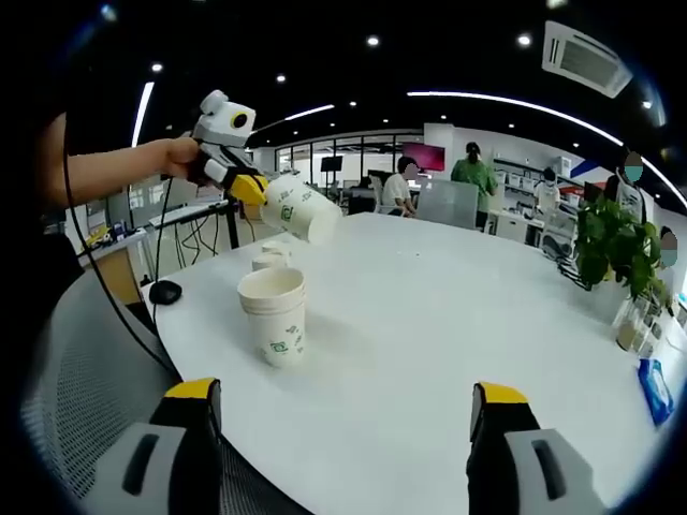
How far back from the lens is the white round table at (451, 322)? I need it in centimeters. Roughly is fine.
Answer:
32 cm
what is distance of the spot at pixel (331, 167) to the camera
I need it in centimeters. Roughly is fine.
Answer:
431 cm
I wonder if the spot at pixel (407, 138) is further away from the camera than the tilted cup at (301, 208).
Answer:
yes
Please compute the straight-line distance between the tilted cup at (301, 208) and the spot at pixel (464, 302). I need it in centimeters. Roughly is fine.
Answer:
33 cm
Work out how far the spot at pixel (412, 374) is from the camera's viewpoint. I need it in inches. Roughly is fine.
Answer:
9 in
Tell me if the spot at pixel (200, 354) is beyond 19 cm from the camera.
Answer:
yes
